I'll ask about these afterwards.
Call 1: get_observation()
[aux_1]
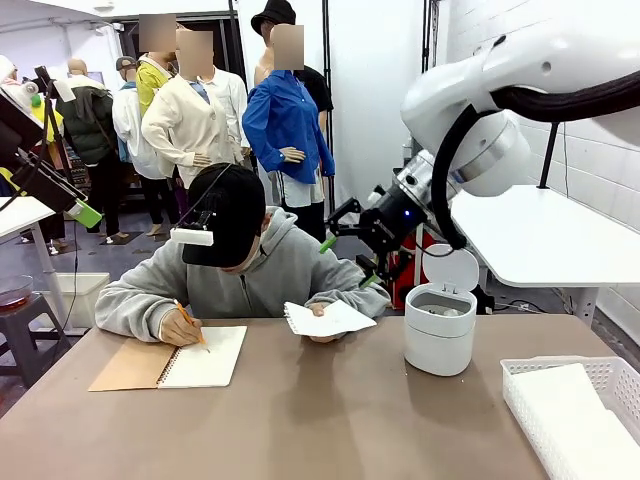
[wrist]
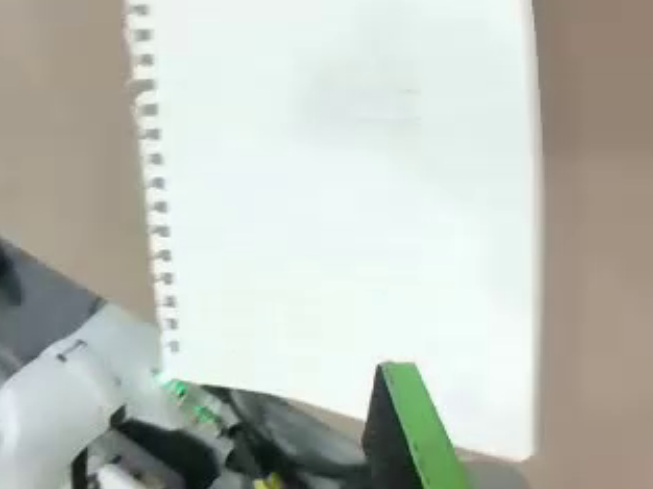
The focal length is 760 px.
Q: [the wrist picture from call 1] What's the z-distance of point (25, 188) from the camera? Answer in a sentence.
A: The depth is 68.1 centimetres.
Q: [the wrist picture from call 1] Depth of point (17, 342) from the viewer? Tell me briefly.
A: 312.9 centimetres.
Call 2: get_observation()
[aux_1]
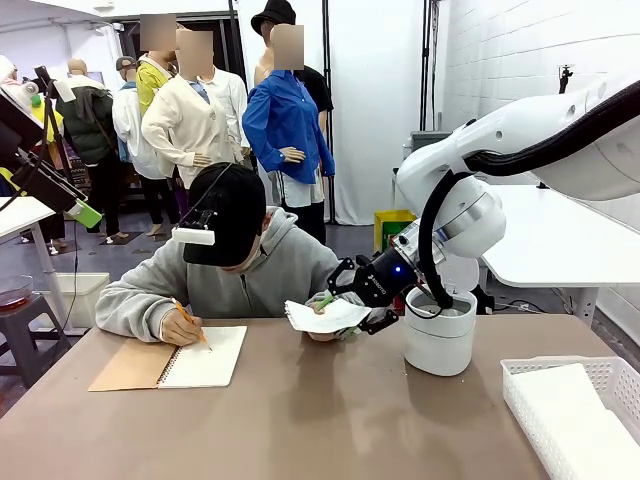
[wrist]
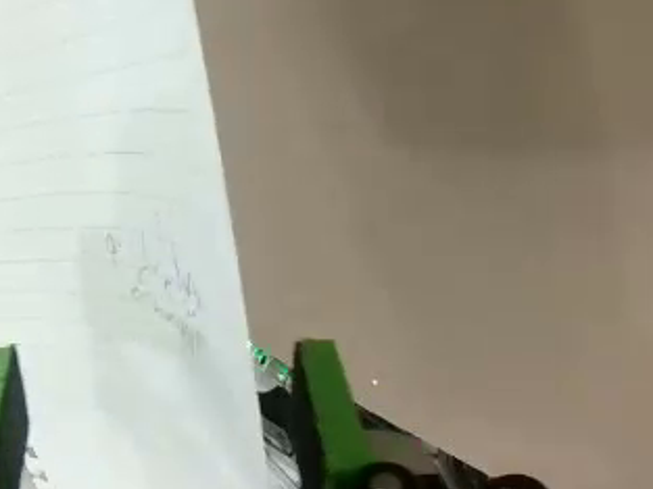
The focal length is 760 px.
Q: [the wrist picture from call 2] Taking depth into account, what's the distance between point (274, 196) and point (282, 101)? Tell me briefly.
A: ~7.5 centimetres
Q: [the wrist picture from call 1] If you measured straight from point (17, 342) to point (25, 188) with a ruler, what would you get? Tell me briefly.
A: Estimated: 271.2 centimetres.
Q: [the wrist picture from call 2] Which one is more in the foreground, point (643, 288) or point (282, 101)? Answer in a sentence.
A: The closer one is point (643, 288).
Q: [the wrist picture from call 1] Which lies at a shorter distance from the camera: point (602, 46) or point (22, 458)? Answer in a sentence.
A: It's point (602, 46).
